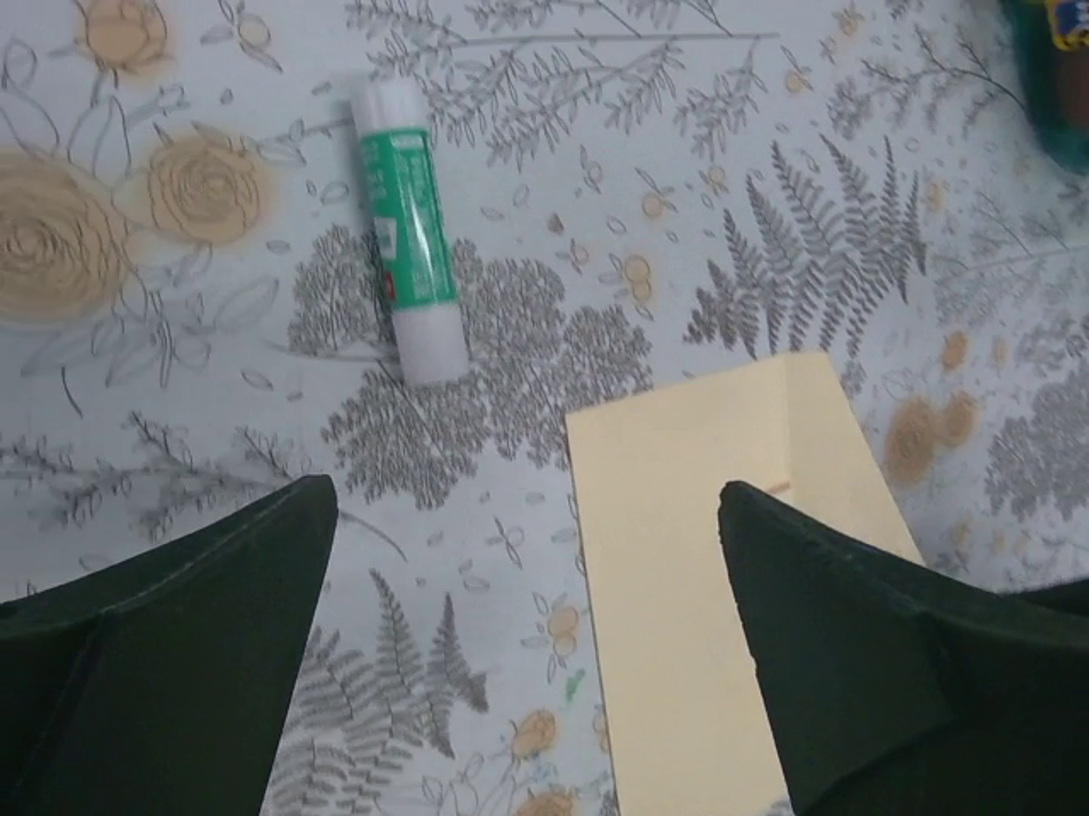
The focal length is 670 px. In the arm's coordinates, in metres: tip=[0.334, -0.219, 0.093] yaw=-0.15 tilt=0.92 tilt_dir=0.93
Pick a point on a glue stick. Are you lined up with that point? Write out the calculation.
Glue stick: at (392, 118)
Spot straight below the gripper: (409, 451)
Gap right in the picture ~ -0.011 m
Gap up in the picture ~ 0.093 m
Picture right, in the arm's axes = (cos(yaw), sin(yaw)) = (cos(-0.15), sin(-0.15)) = (0.989, -0.149)
Picture up, in the arm's axes = (-sin(yaw), cos(yaw)) = (0.149, 0.989)
Move = gap right * picture right + gap up * picture up = -0.011 * (0.989, -0.149) + 0.093 * (0.149, 0.989) = (0.003, 0.094) m
Target = tip + move = (0.334, -0.219) + (0.003, 0.094) = (0.337, -0.125) m
Length of the move = sqrt(0.003**2 + 0.094**2) = 0.094 m
Lined up (within 0.02 m)? 0.094 >= 0.02, so no
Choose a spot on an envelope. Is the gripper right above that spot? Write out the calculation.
Envelope: at (769, 424)
Spot straight below the gripper: (409, 451)
Gap right in the picture ~ 0.161 m
Gap up in the picture ~ 0.000 m
Picture right, in the arm's axes = (cos(yaw), sin(yaw)) = (cos(-0.15), sin(-0.15)) = (0.989, -0.149)
Picture up, in the arm's axes = (-sin(yaw), cos(yaw)) = (0.149, 0.989)
Move = gap right * picture right + gap up * picture up = 0.161 * (0.989, -0.149) + 0.000 * (0.149, 0.989) = (0.159, -0.024) m
Target = tip + move = (0.334, -0.219) + (0.159, -0.024) = (0.493, -0.243) m
Length of the move = sqrt(0.159**2 + (-0.024)**2) = 0.161 m
Lined up (within 0.02 m)? 0.161 >= 0.02, so no
